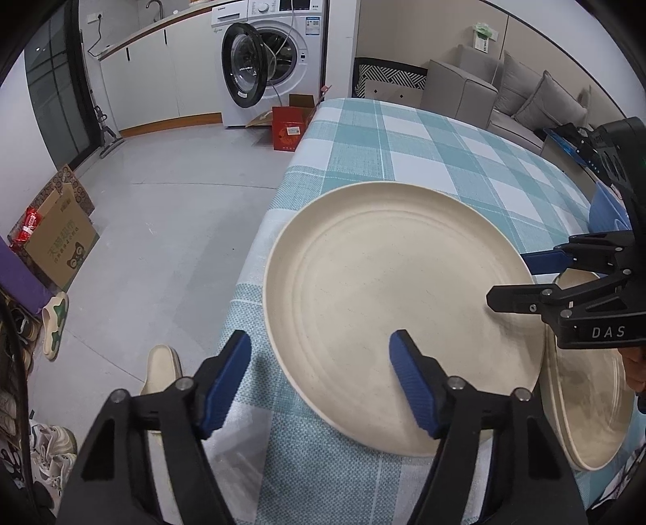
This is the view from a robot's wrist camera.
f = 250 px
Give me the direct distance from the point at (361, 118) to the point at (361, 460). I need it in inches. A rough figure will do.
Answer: Roughly 17 inches.
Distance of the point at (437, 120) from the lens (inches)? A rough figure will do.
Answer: Roughly 16 inches.
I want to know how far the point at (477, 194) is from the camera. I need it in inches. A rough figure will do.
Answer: Roughly 10 inches.
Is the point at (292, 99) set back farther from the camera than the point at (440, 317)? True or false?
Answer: True.
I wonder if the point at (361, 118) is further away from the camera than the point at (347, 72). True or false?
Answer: False.
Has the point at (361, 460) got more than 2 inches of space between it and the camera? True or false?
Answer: True.
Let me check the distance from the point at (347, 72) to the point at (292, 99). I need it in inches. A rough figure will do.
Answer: Roughly 13 inches.
